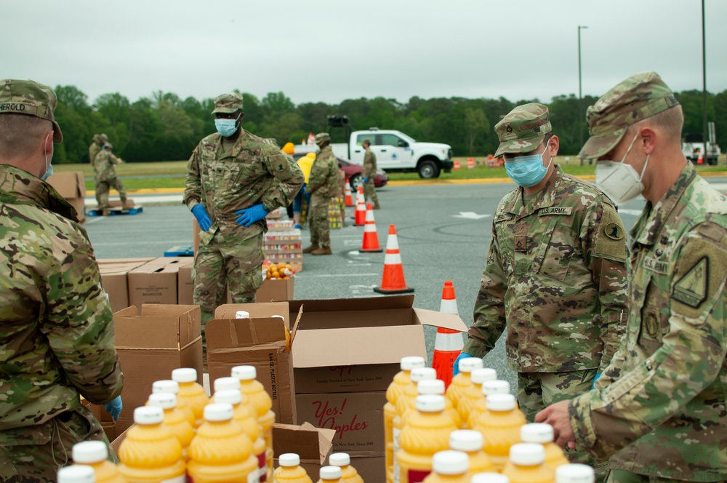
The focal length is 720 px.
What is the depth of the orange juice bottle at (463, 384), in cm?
217.2
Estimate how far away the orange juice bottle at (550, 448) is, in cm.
168.8
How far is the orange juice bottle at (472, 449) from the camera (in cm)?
163.9
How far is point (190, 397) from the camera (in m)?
2.195
